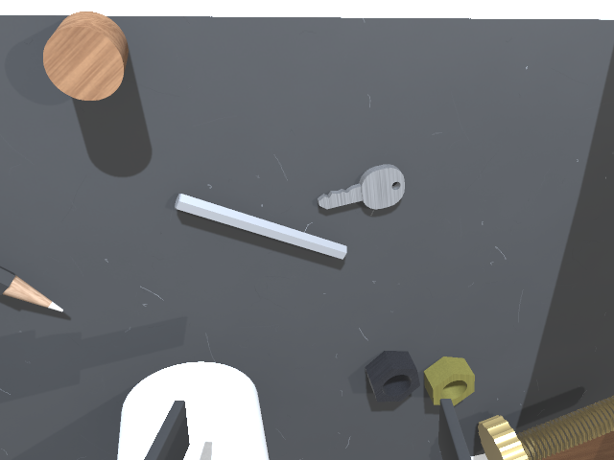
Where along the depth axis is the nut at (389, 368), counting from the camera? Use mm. 277 mm.
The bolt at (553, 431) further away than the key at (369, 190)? Yes.
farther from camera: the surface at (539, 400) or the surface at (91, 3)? The surface at (539, 400).
